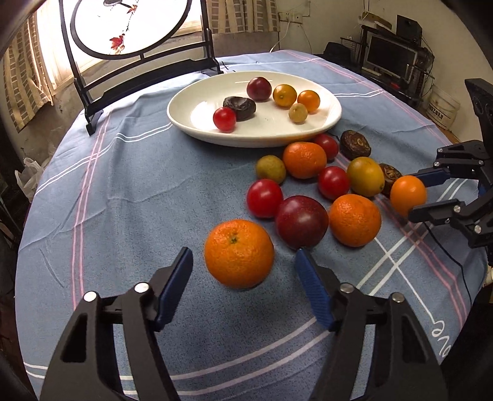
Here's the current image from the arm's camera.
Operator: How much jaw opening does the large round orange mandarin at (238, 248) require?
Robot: About 43 mm
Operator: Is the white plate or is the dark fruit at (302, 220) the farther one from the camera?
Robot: The white plate
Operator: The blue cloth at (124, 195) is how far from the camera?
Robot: About 175 mm
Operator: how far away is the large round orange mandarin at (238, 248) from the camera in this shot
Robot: About 106 mm
